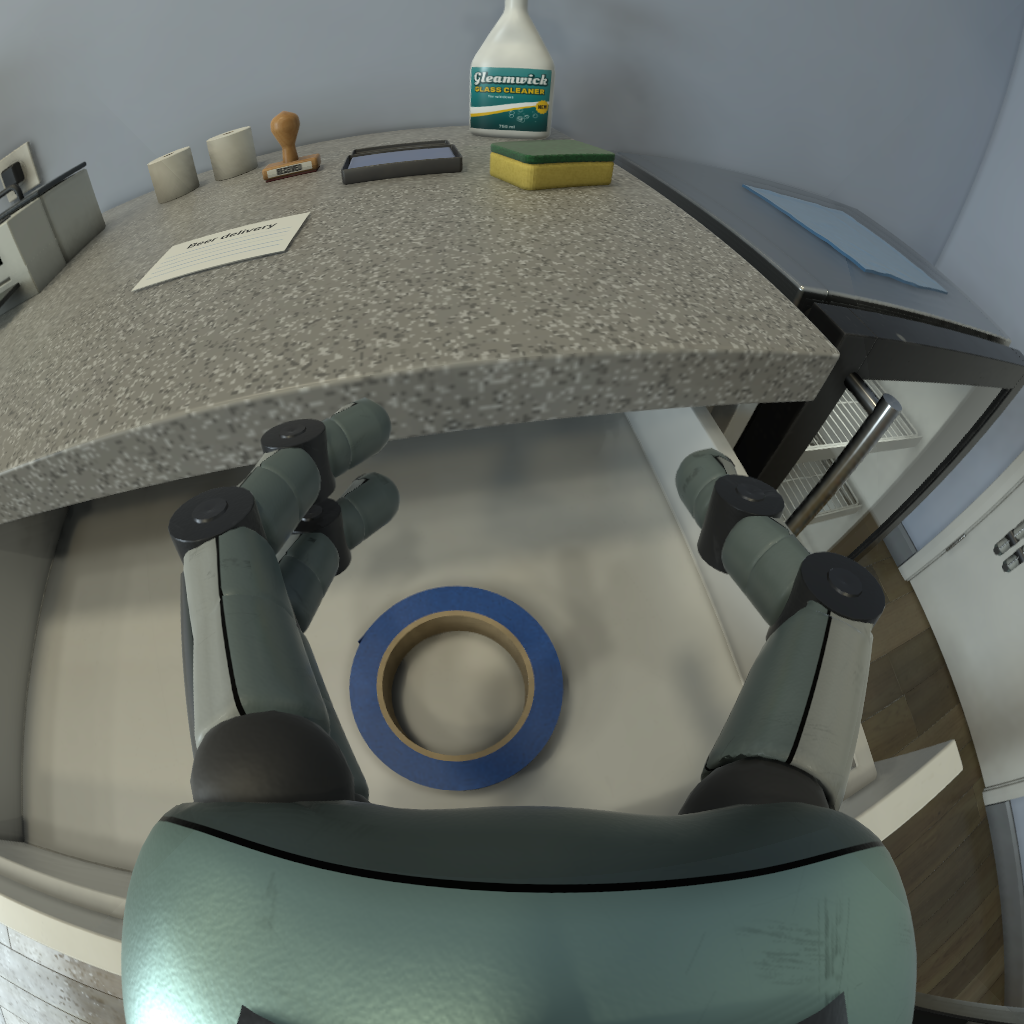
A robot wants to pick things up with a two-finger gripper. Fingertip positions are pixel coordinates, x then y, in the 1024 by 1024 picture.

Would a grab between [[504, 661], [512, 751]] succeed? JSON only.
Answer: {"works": false, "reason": "too_narrow"}

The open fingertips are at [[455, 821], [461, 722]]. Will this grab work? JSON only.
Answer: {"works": true}

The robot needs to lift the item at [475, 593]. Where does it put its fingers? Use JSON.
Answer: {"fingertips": [[498, 679], [570, 656]]}

